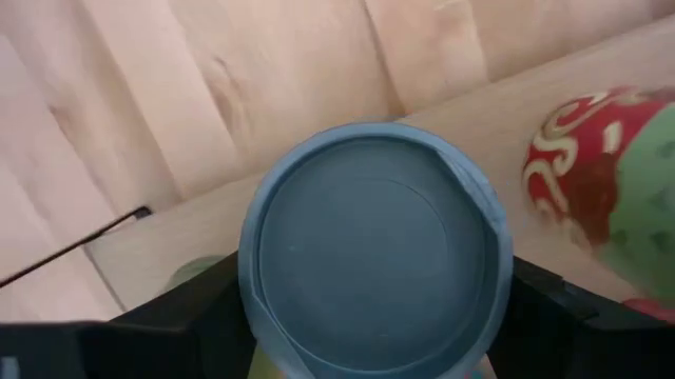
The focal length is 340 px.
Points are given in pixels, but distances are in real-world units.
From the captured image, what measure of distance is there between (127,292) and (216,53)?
0.430 feet

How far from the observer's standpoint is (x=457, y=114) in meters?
0.14

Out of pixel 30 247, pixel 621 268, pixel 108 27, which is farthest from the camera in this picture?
pixel 30 247

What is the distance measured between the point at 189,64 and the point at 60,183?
112mm

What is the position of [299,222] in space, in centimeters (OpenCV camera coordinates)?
(-1.0, 0.8, 9.1)

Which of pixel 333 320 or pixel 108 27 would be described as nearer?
pixel 333 320

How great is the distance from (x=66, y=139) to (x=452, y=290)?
0.734ft

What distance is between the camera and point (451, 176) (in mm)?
85

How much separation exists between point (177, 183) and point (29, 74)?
0.10 metres

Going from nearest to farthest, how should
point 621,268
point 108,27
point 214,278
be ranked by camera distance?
point 214,278, point 621,268, point 108,27

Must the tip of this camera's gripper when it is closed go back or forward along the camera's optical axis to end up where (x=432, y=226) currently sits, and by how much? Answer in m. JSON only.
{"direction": "back", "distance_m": 0.020}

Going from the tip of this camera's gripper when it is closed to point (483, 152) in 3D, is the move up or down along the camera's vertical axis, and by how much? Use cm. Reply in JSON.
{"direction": "up", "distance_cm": 3.6}

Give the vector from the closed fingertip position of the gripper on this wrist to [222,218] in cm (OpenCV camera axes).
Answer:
(-6.4, -0.6, 5.0)

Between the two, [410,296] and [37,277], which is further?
[37,277]

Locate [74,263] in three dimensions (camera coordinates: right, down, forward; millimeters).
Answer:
(-172, 47, 223)

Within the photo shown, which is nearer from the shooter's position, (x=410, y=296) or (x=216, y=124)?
(x=410, y=296)

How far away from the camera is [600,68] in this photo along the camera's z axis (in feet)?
0.44

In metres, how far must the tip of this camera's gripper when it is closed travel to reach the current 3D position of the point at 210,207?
0.09

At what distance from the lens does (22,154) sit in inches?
7.93

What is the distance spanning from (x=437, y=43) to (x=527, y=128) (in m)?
0.06

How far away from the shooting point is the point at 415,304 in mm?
90

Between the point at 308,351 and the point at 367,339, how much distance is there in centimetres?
1.6

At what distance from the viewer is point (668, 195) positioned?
0.08m

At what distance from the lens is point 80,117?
0.633 feet

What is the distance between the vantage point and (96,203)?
0.684ft

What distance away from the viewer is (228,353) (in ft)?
0.23

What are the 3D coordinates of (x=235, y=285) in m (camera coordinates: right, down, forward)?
(-0.022, 0.021, 0.075)
